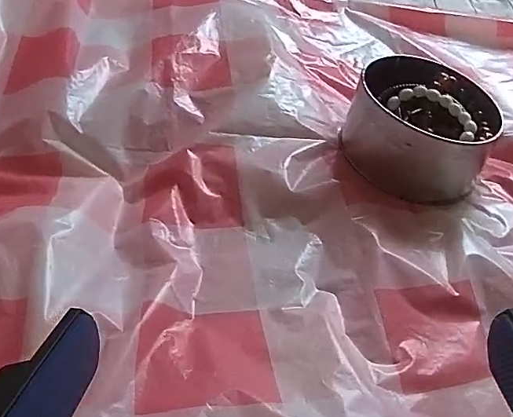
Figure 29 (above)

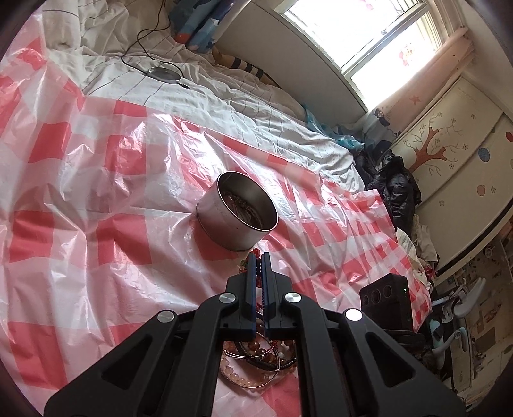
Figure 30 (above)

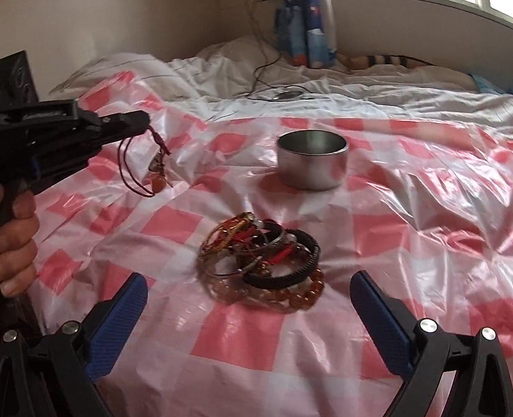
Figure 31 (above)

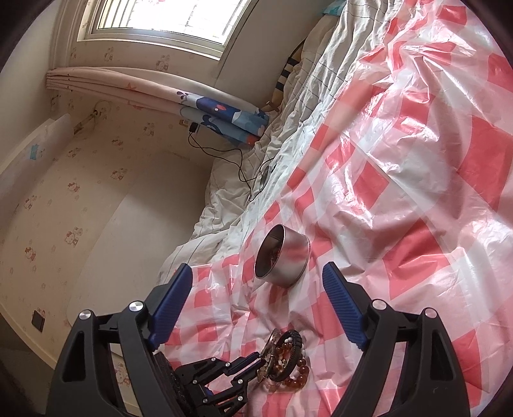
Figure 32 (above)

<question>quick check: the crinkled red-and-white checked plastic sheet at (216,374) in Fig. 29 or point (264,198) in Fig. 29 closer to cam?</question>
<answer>the crinkled red-and-white checked plastic sheet at (216,374) in Fig. 29</answer>
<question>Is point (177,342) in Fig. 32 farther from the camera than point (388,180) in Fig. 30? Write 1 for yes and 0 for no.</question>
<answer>0</answer>
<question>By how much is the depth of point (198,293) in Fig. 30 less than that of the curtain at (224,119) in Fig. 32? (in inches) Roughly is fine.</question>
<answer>28 inches</answer>
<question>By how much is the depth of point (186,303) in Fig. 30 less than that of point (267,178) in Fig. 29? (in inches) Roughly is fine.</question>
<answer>4 inches</answer>
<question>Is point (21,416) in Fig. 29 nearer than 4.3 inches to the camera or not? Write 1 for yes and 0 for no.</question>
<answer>1</answer>
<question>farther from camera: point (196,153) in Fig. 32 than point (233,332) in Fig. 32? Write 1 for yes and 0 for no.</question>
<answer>1</answer>
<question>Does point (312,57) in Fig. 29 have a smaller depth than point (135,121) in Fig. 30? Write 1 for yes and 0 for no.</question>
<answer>0</answer>
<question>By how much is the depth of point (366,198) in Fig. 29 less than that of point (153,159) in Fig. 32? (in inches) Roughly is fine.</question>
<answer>39 inches</answer>
